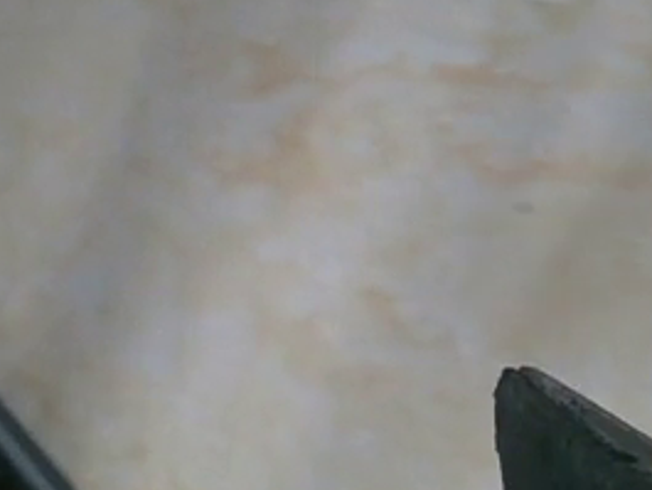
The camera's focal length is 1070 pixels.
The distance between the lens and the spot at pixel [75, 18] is 60.2 cm.
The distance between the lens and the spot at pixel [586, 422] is 12.2 cm.
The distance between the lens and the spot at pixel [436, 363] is 40.3 cm.
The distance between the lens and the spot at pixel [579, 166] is 37.0 cm.
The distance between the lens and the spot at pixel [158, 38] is 54.4 cm.
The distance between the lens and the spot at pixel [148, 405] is 52.0 cm.
